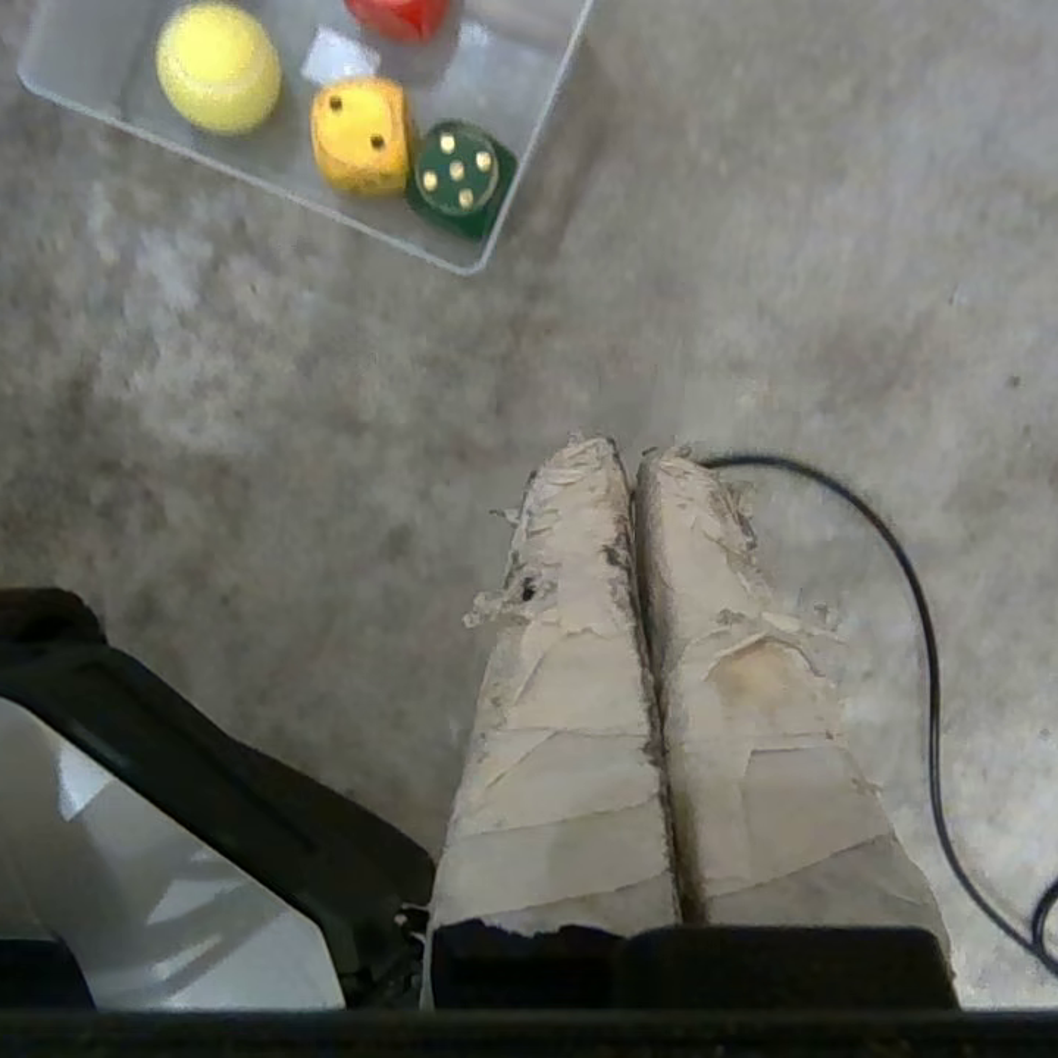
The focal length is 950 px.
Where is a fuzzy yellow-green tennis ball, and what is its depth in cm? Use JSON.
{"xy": [221, 68], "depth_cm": 50.2}
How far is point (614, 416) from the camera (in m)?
0.57
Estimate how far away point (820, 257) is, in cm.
55.4
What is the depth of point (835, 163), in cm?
54.8
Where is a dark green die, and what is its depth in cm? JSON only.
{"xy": [462, 174], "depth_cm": 50.7}
